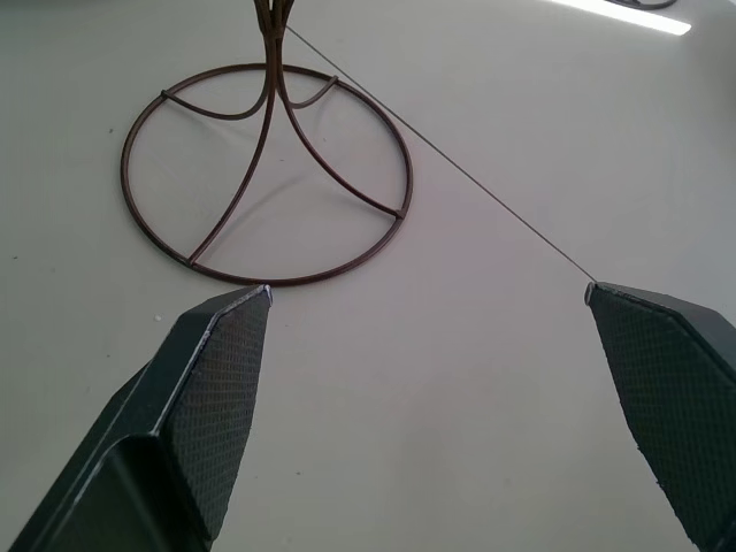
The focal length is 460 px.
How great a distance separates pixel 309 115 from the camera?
0.964 feet

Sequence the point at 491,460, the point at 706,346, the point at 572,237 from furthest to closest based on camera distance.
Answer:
the point at 572,237 > the point at 491,460 > the point at 706,346

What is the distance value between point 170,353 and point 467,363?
17.6 centimetres

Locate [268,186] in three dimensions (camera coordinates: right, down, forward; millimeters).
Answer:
(-53, -50, 256)

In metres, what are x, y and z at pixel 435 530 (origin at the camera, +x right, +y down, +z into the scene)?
(0.029, 0.101, 0.178)

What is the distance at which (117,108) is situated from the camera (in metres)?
0.263

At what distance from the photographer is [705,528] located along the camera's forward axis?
0.066m

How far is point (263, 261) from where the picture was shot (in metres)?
0.234

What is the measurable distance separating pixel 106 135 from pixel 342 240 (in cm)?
14.5

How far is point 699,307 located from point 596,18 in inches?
17.69

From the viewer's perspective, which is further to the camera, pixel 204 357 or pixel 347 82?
pixel 347 82

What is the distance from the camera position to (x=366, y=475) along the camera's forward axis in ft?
0.607

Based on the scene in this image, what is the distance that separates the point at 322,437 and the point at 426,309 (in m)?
0.085

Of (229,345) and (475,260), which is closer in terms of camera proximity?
(229,345)

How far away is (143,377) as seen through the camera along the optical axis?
64 millimetres

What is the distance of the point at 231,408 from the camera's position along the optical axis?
0.077 metres

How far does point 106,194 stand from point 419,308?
6.82 inches

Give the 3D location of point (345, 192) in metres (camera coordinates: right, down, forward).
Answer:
(-0.010, -0.049, 0.267)

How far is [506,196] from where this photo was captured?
0.293 meters

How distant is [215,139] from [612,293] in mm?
236

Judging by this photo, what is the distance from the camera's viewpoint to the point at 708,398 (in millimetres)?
65

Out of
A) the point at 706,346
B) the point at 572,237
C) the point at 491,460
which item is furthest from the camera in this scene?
the point at 572,237
